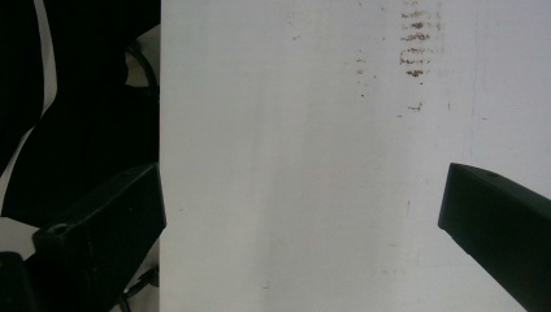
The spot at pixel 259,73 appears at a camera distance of 0.260 metres.
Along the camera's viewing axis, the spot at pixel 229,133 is 0.261 metres out.
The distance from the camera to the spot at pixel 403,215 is 0.276 metres.
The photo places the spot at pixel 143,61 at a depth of 0.756 metres.
